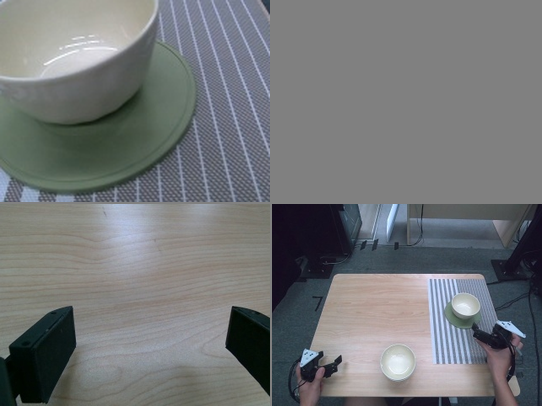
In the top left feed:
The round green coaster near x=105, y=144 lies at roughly 19.7 centimeters from the camera.
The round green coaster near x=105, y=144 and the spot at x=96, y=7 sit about 10.8 centimeters from each other.
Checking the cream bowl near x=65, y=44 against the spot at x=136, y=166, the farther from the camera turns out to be the cream bowl near x=65, y=44.
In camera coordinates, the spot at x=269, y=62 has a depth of 23.6 centimeters.
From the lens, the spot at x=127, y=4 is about 22.2 centimeters away.
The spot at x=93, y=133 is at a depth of 20.5 centimeters.
